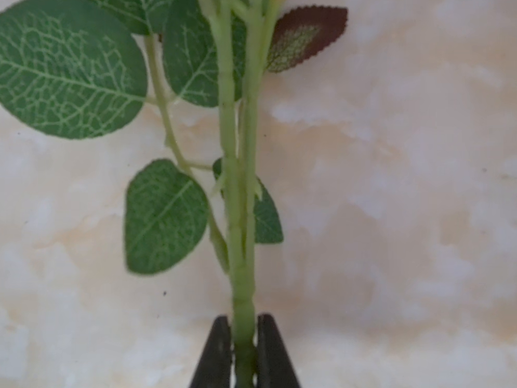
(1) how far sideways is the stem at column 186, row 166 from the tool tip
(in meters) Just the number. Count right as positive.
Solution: -0.018
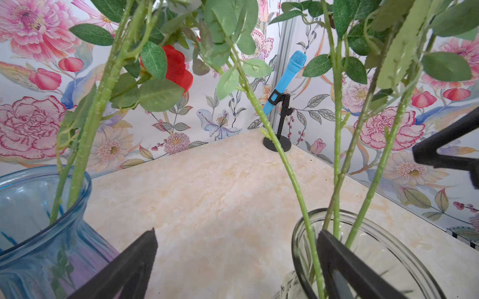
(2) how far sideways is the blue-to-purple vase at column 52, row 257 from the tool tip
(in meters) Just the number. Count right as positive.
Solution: -0.159
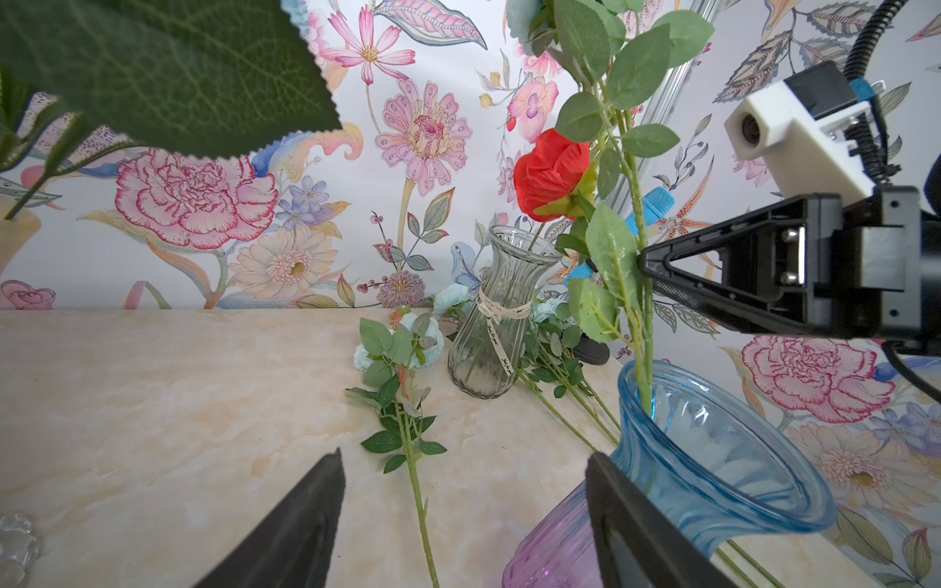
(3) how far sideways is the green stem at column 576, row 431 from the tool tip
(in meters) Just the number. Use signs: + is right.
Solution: +0.152
